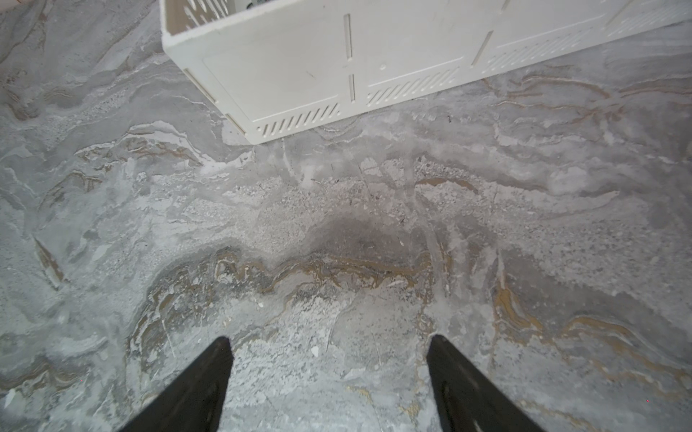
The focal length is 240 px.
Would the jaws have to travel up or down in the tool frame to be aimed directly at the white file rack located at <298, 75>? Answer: Up.
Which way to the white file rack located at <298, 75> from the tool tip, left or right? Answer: Left.
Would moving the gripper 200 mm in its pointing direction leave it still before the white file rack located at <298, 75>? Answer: No.
